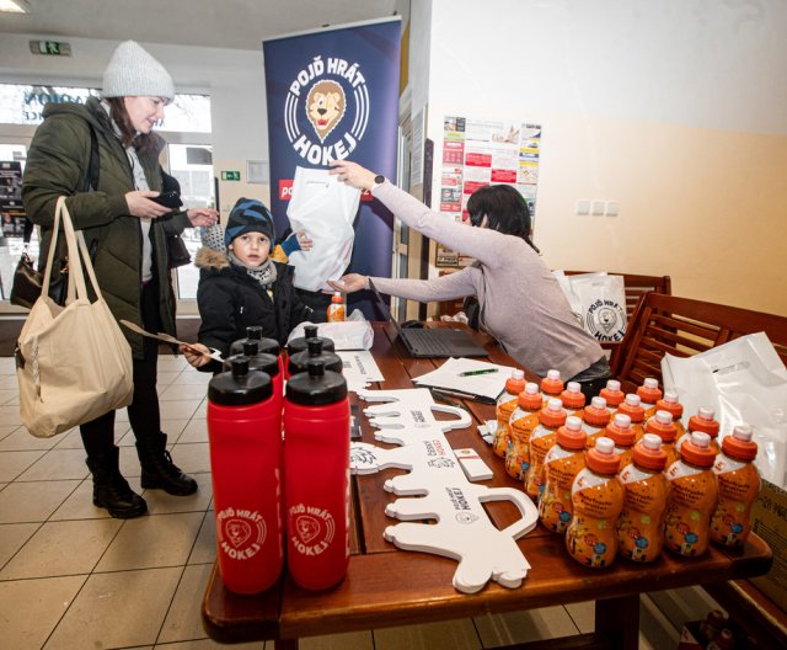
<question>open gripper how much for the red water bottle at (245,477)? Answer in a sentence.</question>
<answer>To grasp the red water bottle at (245,477), the gripper must open about 0.08 m.</answer>
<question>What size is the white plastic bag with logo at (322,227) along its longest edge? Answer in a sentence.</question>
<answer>The estimate for the length of the white plastic bag with logo at (322,227) is 0.45 m.</answer>
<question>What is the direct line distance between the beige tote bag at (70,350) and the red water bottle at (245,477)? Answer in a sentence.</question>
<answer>Between the beige tote bag at (70,350) and the red water bottle at (245,477), the distance is 1.00 m.</answer>
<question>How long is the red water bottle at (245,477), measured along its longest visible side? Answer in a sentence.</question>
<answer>The length of the red water bottle at (245,477) is about 0.30 m.</answer>
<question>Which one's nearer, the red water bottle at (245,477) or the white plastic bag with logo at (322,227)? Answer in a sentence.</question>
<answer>Of the red water bottle at (245,477) and the white plastic bag with logo at (322,227), the camera is closer to the red water bottle.</answer>
